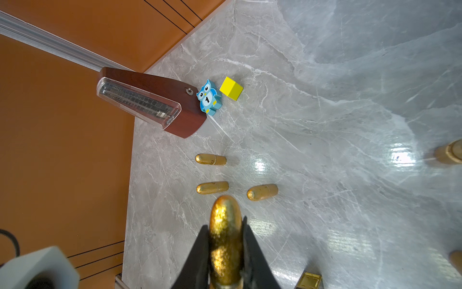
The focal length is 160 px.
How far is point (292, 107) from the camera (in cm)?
26.3
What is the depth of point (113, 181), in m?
0.610
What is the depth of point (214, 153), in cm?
35.8
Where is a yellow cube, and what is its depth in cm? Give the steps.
Position in the image: (231, 89)
Edges: (222, 83), (239, 94)
Span in pixels = sqrt((239 - 222)^2 + (94 - 83)^2) = 20 px
Actual span: about 4.0 cm
Depth = focal length * actual span / span in pixels = 160 * 4.0 / 20 = 32.0 cm
